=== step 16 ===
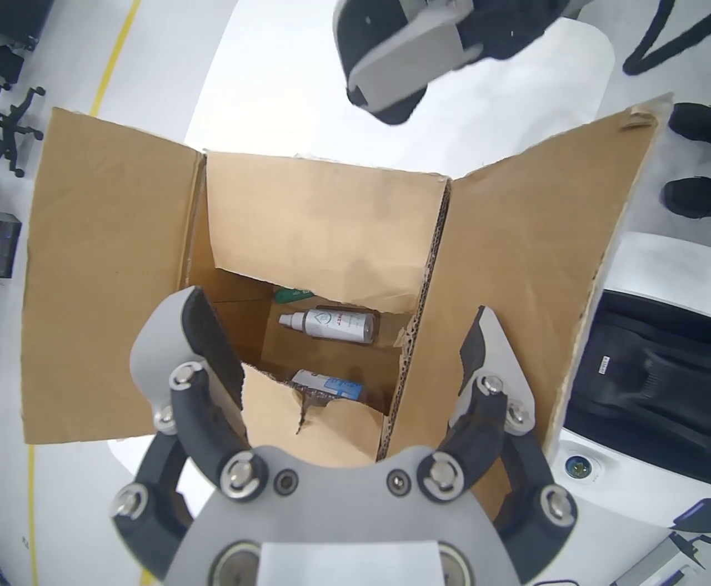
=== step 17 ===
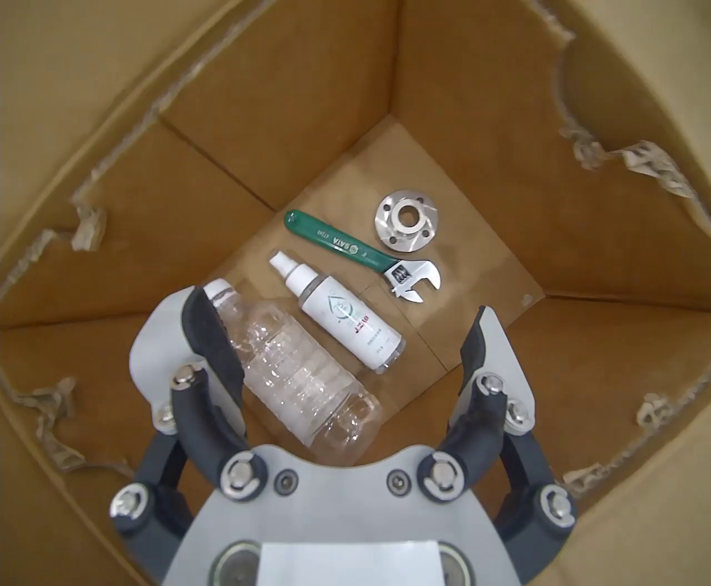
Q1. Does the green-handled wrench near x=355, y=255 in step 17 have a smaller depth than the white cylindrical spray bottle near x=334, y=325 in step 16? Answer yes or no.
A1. Yes.

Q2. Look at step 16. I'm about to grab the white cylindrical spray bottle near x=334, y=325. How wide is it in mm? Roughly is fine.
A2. 40 mm.

